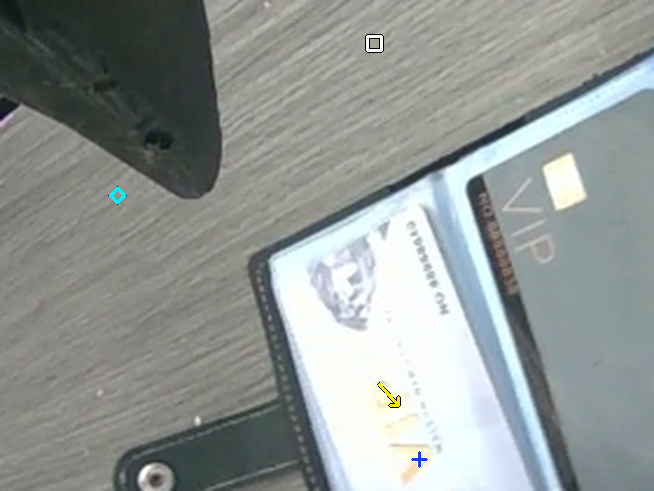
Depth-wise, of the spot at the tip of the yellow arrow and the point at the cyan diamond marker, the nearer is the spot at the tip of the yellow arrow.
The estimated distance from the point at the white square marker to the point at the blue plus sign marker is 10.8 centimetres.
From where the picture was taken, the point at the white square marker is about 26.7 centimetres away.
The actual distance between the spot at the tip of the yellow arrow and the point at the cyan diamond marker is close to 13.5 centimetres.
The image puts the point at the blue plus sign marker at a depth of 25.0 centimetres.
